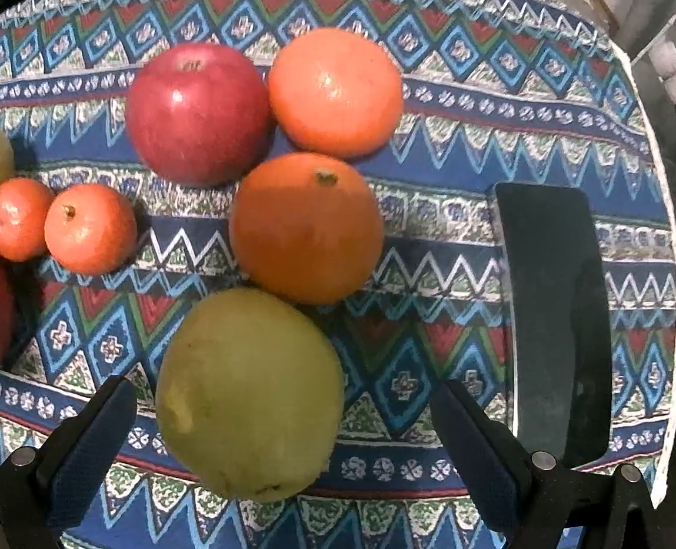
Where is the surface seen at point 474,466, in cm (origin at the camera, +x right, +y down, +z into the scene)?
(3.7, 4.8, 8.0)

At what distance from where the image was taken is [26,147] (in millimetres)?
163

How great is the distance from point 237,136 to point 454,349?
0.142 metres

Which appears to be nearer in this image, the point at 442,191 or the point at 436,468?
the point at 436,468

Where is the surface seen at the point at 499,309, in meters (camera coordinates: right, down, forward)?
(0.087, 0.018, 0.180)

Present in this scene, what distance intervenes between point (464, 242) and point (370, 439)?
0.360 ft

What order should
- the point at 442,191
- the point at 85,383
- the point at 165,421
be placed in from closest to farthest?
1. the point at 165,421
2. the point at 85,383
3. the point at 442,191

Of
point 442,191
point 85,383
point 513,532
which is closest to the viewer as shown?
point 513,532

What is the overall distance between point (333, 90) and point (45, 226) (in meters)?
0.145

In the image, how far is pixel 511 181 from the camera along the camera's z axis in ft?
0.640

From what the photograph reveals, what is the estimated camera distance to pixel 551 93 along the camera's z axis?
19.5 cm

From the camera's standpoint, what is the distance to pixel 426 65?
0.659ft

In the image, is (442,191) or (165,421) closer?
(165,421)

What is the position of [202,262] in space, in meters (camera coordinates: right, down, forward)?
(-0.067, -0.006, 0.170)

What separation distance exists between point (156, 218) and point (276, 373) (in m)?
0.117

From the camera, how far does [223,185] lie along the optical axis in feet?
0.589

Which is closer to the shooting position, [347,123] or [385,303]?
[347,123]

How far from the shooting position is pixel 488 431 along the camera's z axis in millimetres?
80

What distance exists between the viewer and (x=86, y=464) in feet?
0.204

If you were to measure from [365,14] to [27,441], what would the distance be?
0.328 m

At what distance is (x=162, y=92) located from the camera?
122 millimetres

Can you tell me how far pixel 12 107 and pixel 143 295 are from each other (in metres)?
0.188

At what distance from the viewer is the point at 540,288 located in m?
0.171
